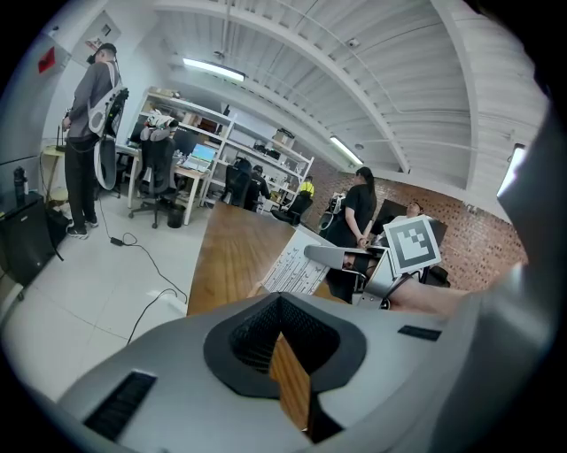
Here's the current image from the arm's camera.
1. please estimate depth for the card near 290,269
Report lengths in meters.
0.226 meters
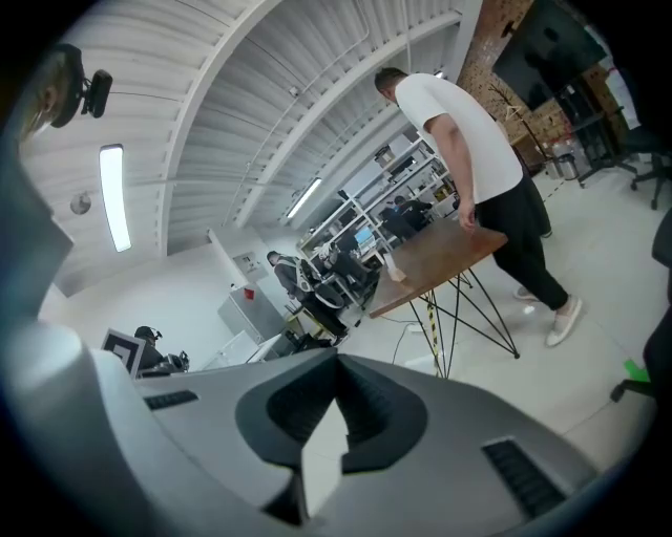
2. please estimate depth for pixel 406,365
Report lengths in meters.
1.069 meters
